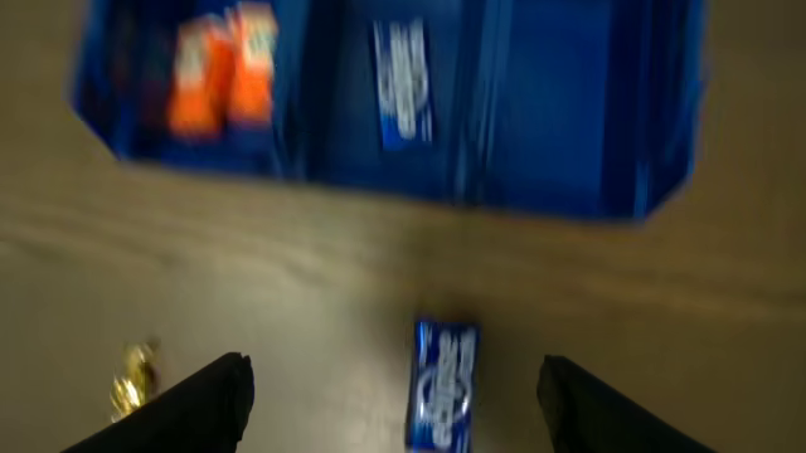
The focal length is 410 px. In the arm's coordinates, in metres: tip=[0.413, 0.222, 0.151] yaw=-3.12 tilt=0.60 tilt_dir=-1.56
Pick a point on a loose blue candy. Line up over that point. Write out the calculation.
Loose blue candy: at (443, 383)
Going straight down, the gripper lands at: (401, 306)
Error right in the picture ≈ 0.025 m
Error up in the picture ≈ -0.040 m
Picture right, in the arm's axes = (cos(yaw), sin(yaw)) = (cos(-3.12), sin(-3.12)) = (-1.000, -0.022)
Picture up, in the arm's axes = (-sin(yaw), cos(yaw)) = (0.022, -1.000)
Move = error right * picture right + error up * picture up = 0.025 * (-1.000, -0.022) + (-0.040) * (0.022, -1.000) = (-0.026, 0.039) m
Target = tip + move = (0.413, 0.222) + (-0.026, 0.039) = (0.387, 0.261) m
Distance to move = sqrt((-0.026)^2 + 0.039^2) = 0.047 m
Lined up before moving (within 0.02 m)? 0.047 >= 0.02, so no
